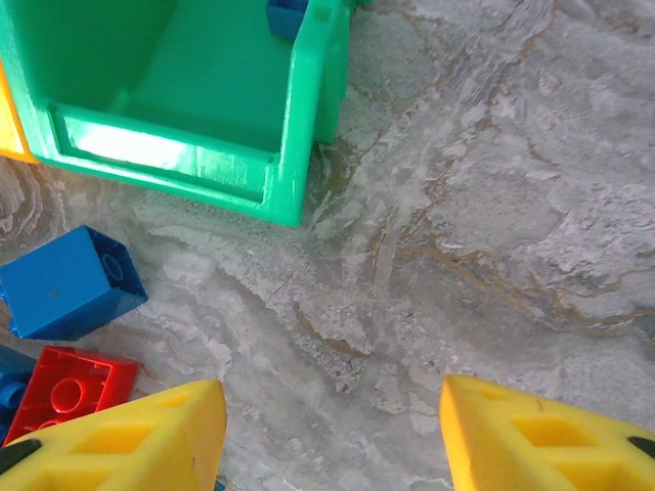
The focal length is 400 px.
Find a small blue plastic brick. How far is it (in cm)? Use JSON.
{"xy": [76, 283], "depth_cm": 15.6}
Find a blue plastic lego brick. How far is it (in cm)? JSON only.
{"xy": [285, 14], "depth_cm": 19.9}
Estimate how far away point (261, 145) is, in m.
0.20
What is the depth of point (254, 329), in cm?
18.0
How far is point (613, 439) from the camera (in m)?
0.06
